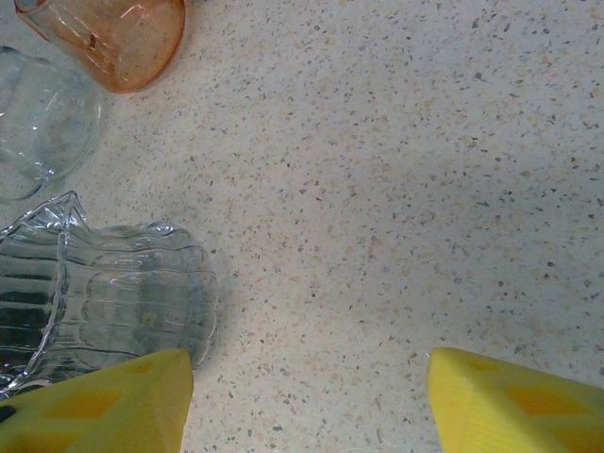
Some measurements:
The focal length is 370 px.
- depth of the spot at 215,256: 9.4 in.
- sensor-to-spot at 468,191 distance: 7.0 in.
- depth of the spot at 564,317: 5.9 in.
